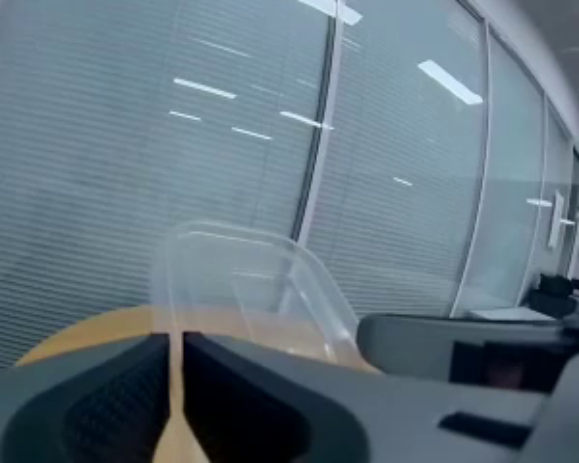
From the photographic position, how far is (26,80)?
454 millimetres

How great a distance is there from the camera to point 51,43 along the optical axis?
1.529ft

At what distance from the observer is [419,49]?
45.74 inches

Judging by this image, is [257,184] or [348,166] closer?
[257,184]

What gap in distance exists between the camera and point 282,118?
88.1 cm

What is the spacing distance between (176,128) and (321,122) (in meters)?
0.48

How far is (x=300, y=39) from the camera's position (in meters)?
0.86

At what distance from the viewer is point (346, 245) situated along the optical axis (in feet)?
3.64

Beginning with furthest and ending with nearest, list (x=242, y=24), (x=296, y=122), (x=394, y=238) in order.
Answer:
1. (x=394, y=238)
2. (x=296, y=122)
3. (x=242, y=24)

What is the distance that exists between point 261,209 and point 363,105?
21.07 inches

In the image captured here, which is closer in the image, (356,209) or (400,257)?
(356,209)

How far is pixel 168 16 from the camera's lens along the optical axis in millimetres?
621

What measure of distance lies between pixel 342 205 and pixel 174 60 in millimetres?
720

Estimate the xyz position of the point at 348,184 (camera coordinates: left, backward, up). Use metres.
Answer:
(-0.207, -1.056, 0.160)

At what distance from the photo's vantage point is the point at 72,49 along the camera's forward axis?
0.50 meters

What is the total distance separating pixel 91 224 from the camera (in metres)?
0.63

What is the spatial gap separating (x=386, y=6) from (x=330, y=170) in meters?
0.73

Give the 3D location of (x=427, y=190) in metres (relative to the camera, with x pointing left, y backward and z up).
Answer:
(-0.605, -1.314, 0.166)

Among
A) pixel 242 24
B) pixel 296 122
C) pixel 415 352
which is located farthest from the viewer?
pixel 296 122

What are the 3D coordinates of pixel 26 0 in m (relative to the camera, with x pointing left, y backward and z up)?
(0.618, -0.393, 0.607)

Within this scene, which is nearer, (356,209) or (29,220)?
(29,220)

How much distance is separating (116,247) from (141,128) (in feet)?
1.11

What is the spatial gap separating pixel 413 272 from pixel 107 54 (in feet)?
4.74
